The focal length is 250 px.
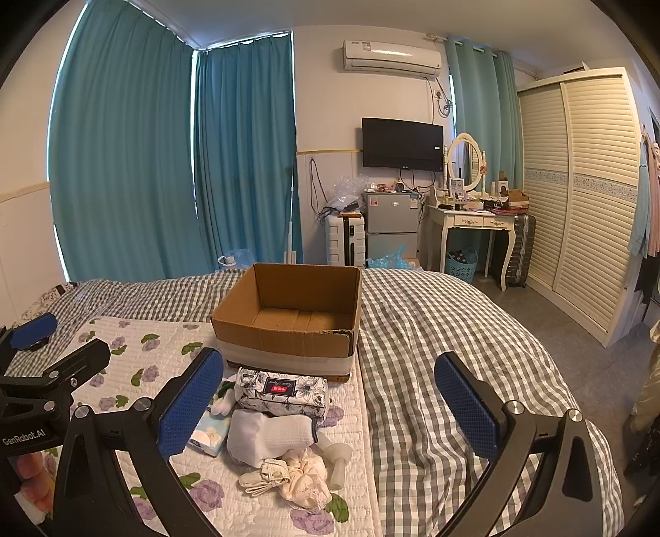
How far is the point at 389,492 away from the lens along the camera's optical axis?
0.672 feet

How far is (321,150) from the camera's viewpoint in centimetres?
196.9

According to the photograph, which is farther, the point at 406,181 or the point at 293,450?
the point at 406,181

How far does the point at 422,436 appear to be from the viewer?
0.27 m

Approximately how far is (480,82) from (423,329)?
2.57 m

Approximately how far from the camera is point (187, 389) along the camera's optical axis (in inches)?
2.94

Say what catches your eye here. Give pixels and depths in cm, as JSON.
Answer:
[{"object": "empty box", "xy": [289, 316], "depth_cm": 52.9}, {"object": "grey sock", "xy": [268, 434], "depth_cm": 24.5}, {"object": "bed", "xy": [433, 331], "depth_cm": 43.9}, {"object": "small red label", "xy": [281, 388], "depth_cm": 28.6}]

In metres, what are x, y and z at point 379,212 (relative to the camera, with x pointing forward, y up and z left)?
(1.785, 0.471, -0.366)

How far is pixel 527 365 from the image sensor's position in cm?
31.4

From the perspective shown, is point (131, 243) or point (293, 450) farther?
point (131, 243)

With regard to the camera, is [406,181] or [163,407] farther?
[406,181]

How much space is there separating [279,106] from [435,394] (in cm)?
234.4

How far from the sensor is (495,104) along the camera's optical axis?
1623 mm

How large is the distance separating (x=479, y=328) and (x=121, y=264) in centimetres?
165.1

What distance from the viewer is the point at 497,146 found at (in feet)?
5.88

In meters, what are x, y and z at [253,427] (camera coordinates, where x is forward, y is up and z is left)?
(0.251, -0.174, 0.088)

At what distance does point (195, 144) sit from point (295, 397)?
238.1cm

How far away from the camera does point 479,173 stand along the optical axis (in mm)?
1898
